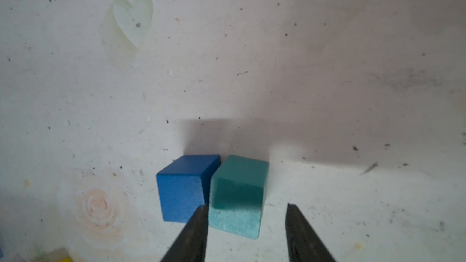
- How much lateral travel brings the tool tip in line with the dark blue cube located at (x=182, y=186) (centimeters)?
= left 3.6
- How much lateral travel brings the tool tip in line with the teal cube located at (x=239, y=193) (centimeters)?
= left 0.3
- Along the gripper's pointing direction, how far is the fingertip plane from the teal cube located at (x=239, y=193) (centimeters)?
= 0.7
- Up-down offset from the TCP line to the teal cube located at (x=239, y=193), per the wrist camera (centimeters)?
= up 0.7
